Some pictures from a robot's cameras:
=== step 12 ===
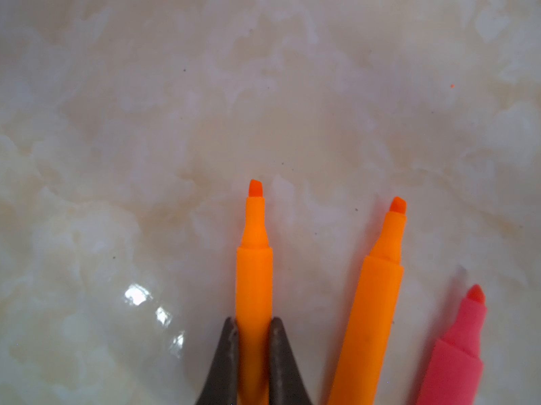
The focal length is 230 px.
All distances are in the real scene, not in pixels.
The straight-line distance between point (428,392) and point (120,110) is 176 mm.
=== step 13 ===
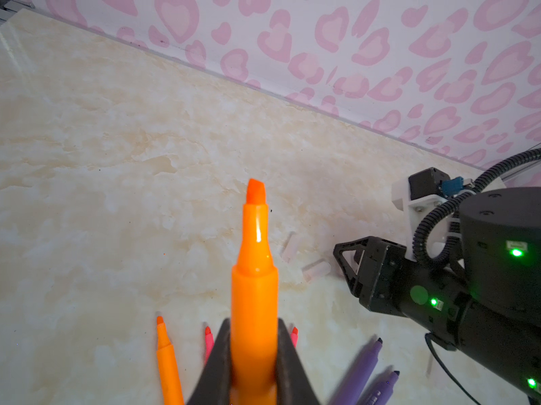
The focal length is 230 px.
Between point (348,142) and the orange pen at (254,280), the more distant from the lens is point (348,142).
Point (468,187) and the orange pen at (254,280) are 253 mm apart.
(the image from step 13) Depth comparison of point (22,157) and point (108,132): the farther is point (108,132).
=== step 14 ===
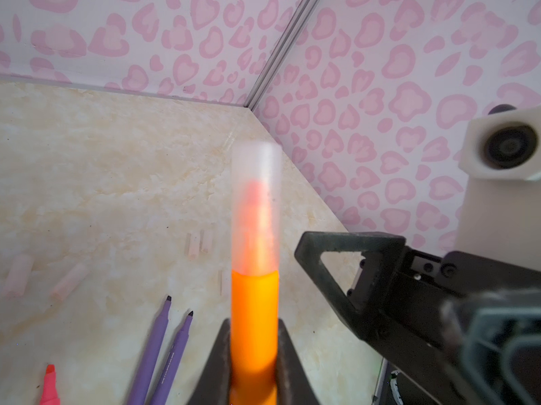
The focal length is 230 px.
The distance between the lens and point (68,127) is 332 mm.
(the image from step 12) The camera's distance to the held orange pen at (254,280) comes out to 87 mm.
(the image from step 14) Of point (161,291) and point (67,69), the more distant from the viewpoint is point (67,69).
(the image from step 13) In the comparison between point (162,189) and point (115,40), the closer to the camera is point (162,189).
